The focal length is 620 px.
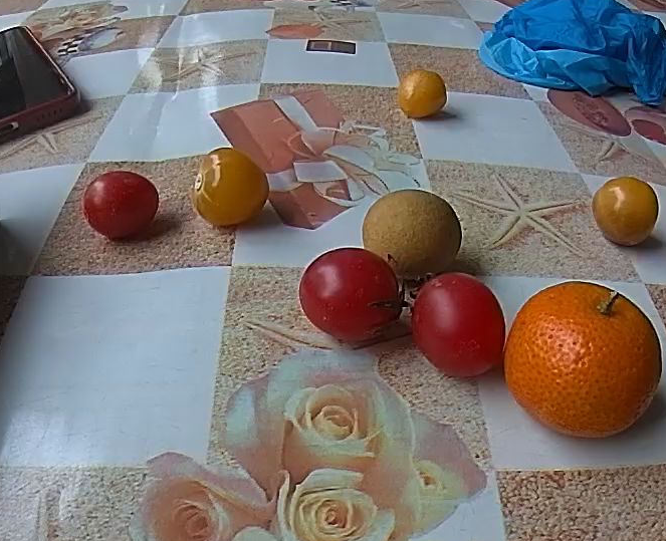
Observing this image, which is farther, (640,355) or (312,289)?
(312,289)

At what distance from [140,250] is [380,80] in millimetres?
160

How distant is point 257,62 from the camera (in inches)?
12.14

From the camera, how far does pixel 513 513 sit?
0.12m

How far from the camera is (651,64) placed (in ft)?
1.00

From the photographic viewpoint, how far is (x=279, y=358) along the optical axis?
15.4 centimetres

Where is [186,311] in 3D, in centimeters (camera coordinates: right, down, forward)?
(-4.0, 1.1, 16.7)

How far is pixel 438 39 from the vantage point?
352mm

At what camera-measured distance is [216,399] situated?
0.14 meters

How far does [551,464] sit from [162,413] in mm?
93

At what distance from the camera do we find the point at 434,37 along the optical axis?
1.162 feet

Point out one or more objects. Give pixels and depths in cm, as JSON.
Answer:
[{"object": "patterned tablecloth", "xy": [119, 369], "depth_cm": 15.0}, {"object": "brown longan", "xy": [410, 233], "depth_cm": 16.8}]

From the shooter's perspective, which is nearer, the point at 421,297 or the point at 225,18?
the point at 421,297

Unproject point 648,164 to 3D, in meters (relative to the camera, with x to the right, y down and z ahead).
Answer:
(0.142, -0.054, 0.255)

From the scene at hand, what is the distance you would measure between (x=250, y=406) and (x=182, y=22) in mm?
308

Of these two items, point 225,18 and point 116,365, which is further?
point 225,18

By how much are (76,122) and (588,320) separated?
22.8 cm

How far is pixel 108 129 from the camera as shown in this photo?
0.829 feet
